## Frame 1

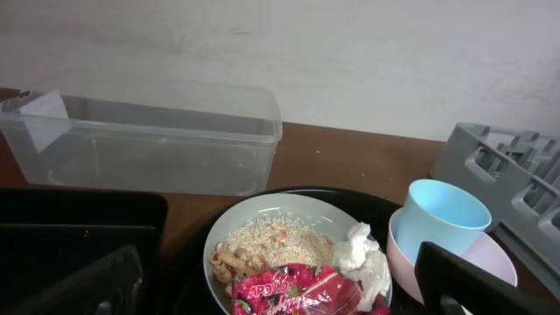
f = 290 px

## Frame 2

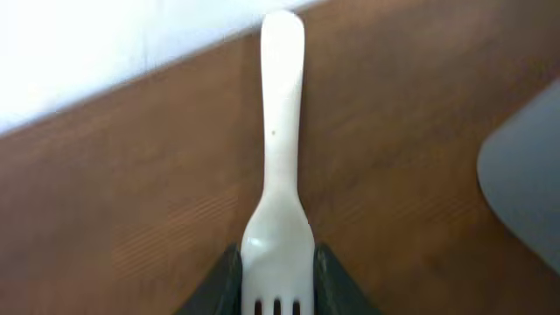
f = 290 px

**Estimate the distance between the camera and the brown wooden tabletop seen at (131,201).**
125 millimeters

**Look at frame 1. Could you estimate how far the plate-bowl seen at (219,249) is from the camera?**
290 millimeters

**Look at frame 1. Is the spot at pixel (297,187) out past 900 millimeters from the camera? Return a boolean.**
false

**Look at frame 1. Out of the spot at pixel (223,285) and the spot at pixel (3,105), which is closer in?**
the spot at pixel (223,285)

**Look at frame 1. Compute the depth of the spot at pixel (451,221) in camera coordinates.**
309 millimeters

